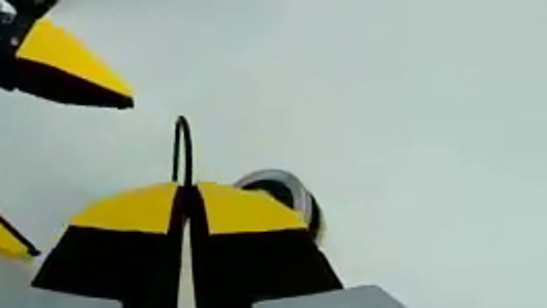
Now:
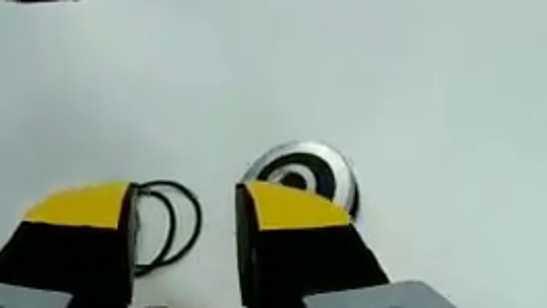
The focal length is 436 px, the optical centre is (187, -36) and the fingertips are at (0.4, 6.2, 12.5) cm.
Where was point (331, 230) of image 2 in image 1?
[283, 233]
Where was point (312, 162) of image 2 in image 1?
[276, 187]
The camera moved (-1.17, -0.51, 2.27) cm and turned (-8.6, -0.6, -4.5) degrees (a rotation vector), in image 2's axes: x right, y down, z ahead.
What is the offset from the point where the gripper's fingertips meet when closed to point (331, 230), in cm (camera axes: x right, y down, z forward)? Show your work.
Match in image 1: (283, 233)
Lens distortion: too large to triangulate
Depth: about 7.3 cm
Right of the camera: about 2.9 cm
Down from the camera: about 5.4 cm
Offset = (right, down, depth) - fingertips = (2.9, 5.4, 7.3) - (0.4, 6.2, 12.5) = (2.5, -0.8, -5.2) cm
Between the fingers? no
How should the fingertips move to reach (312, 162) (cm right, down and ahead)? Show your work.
Match in image 1: (276, 187)
Lens distortion: too large to triangulate
Depth: about 13.5 cm
Right of the camera: about 4.3 cm
Down from the camera: about 6.8 cm
Offset = (right, down, depth) - fingertips = (4.3, 6.8, 13.5) - (0.4, 6.2, 12.5) = (3.9, 0.6, 1.0) cm
Between the fingers? maybe
